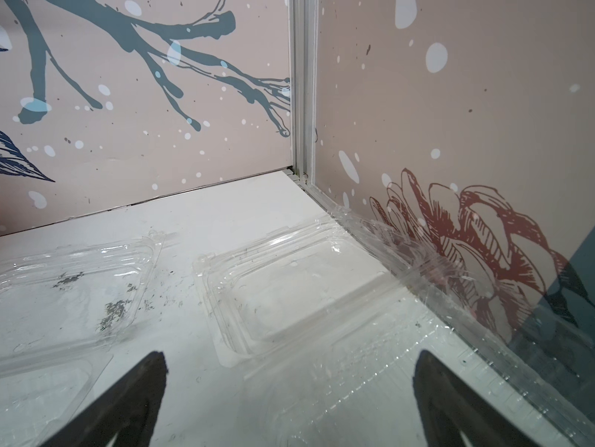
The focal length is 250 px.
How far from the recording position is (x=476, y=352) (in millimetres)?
217

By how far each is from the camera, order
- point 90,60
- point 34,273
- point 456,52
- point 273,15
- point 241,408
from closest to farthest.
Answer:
point 241,408
point 456,52
point 34,273
point 90,60
point 273,15

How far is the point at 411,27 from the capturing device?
0.253m

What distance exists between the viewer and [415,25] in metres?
0.247

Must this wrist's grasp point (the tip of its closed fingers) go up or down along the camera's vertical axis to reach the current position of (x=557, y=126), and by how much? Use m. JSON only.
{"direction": "up", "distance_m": 0.113}

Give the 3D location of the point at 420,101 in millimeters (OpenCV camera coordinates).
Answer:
(128, -119, 267)

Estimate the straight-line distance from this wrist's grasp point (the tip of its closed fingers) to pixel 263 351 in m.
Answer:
0.134

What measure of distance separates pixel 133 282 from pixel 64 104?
10.98 inches

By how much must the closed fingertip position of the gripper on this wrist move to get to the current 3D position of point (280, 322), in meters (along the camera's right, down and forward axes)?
(-0.013, 0.038, 0.142)

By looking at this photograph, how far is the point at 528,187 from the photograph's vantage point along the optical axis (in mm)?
206

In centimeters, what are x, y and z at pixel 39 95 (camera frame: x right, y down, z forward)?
(-35.8, -16.5, 33.2)

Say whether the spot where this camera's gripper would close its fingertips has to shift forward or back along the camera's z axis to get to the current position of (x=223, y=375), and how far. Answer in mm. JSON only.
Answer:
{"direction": "forward", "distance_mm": 105}

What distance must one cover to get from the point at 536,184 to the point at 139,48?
493 mm

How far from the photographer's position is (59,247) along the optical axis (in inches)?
12.60

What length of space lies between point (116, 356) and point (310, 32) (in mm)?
483

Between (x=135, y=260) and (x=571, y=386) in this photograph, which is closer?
(x=571, y=386)

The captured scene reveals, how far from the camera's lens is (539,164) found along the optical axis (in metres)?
0.195

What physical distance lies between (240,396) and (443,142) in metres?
0.283

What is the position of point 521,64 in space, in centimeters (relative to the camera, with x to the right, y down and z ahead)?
(16.2, -10.7, 18.6)

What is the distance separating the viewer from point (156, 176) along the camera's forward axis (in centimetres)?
44.4

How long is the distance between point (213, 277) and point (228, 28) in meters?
0.363

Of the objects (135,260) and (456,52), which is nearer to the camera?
(456,52)

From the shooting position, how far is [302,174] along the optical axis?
1.786 feet

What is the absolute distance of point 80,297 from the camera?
259 mm

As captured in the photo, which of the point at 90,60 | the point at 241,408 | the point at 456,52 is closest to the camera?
the point at 241,408

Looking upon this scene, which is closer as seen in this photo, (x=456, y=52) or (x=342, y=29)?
(x=456, y=52)

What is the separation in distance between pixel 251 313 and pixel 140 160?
342 mm
